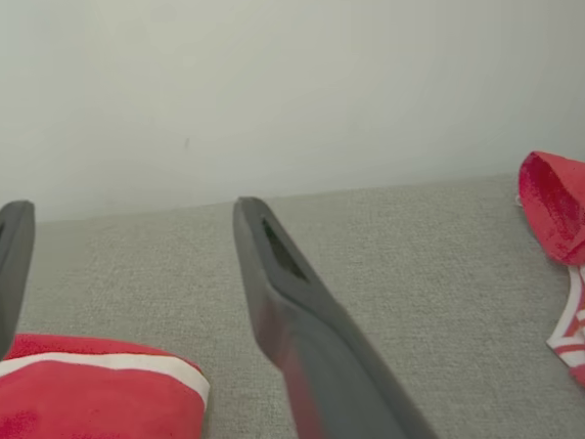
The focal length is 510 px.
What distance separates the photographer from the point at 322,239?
0.374m

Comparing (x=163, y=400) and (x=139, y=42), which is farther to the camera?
(x=139, y=42)

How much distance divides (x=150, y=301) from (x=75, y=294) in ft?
0.203

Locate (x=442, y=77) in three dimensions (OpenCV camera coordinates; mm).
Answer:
(140, -139, 537)

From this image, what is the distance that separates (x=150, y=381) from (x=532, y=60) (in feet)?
1.542

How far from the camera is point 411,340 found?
285 millimetres

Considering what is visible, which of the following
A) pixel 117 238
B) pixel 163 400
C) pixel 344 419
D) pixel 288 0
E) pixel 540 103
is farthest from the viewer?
pixel 540 103

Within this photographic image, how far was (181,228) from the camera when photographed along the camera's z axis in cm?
40.9

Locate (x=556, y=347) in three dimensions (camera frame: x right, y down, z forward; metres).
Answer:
(0.118, 0.059, 0.272)

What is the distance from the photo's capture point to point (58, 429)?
0.198m

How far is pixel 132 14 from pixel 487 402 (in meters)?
0.454

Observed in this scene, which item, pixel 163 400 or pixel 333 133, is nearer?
pixel 163 400

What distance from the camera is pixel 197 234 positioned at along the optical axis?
39.6cm

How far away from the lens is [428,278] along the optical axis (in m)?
0.327

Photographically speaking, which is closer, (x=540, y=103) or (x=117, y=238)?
(x=117, y=238)

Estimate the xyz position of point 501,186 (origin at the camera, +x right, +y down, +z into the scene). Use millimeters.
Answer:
(148, -25, 421)

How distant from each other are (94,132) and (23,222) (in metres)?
0.513

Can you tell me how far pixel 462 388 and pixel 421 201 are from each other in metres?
0.178

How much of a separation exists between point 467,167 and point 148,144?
342mm

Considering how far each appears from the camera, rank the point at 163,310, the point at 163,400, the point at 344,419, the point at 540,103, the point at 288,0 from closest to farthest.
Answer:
the point at 344,419
the point at 163,400
the point at 163,310
the point at 288,0
the point at 540,103

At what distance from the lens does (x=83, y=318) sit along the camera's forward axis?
31.4 centimetres

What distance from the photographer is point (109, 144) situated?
1.868 feet

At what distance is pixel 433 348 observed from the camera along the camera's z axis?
28.0cm
